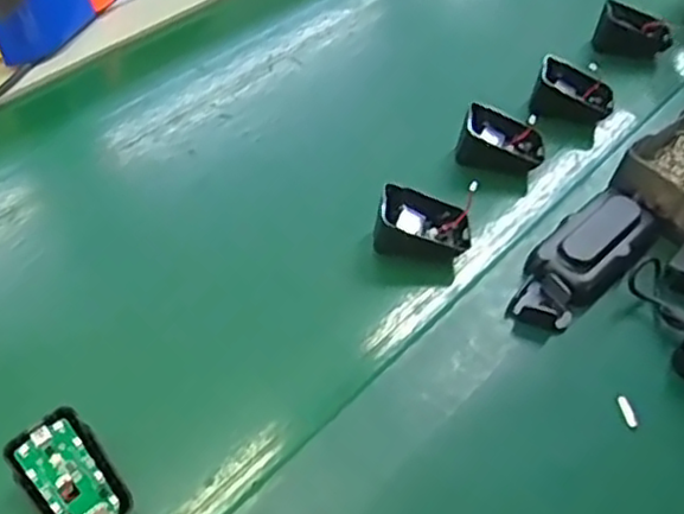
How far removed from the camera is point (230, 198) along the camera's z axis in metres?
0.864

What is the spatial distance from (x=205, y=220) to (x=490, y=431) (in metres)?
0.506

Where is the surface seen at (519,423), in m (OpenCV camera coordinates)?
(0.107, 0.100, 0.473)

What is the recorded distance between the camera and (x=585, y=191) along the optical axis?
0.615 metres

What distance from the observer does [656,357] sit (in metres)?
0.530

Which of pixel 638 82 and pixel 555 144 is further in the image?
pixel 638 82

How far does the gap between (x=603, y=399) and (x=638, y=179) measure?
0.178 meters

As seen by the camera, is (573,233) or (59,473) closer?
(59,473)

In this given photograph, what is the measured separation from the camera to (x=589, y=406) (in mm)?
489

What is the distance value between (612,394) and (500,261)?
0.117 metres

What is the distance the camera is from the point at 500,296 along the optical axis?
0.536 meters

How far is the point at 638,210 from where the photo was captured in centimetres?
56.4

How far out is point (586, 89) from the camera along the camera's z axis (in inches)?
26.56

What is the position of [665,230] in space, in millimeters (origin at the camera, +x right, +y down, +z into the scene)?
(243, -21, 588)

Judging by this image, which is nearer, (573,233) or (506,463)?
(506,463)

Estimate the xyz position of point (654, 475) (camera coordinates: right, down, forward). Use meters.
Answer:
(0.184, 0.128, 0.469)

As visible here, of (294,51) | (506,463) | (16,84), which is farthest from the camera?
(294,51)

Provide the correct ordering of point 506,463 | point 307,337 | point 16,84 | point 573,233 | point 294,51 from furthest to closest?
1. point 307,337
2. point 294,51
3. point 16,84
4. point 573,233
5. point 506,463

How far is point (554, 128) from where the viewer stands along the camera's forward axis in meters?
0.661

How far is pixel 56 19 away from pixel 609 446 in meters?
0.565

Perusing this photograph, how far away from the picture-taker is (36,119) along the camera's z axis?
0.720 meters

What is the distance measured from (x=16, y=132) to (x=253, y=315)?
363mm

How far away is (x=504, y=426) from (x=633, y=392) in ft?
0.313
